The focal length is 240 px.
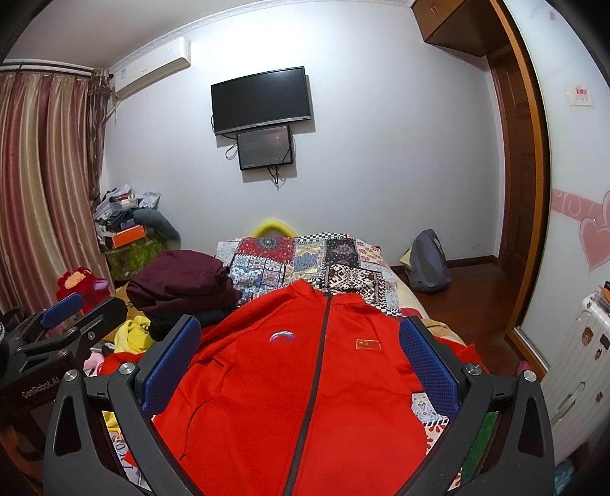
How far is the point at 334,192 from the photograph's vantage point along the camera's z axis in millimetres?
1674

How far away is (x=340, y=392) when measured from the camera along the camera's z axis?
34.2 cm

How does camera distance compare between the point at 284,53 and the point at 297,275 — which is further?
the point at 284,53

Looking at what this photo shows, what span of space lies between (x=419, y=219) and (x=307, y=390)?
1.714 metres

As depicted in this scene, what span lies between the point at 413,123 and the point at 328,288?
1.493 meters

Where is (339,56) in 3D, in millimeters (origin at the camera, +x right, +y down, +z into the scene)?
(319, -1479, 1284)

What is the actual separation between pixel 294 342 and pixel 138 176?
210.6 centimetres

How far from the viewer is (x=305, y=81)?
1.345 meters

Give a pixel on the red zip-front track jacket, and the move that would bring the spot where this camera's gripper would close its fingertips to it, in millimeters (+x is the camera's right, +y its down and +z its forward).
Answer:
(305, 381), offset (15, 197, 250)

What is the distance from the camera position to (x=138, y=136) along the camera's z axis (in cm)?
159.5

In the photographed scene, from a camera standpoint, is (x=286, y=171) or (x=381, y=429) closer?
(x=381, y=429)

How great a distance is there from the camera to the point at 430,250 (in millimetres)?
1528

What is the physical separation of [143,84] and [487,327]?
327.5 cm

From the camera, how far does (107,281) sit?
107.6 centimetres

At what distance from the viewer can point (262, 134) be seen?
149.7 centimetres

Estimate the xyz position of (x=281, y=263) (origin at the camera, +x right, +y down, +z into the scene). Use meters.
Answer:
(-0.064, 0.043, 0.979)

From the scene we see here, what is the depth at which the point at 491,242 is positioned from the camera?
166.0 cm

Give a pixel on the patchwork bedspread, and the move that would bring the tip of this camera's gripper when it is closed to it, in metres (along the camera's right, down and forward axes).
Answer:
(305, 255), offset (0.036, -0.023, 0.865)
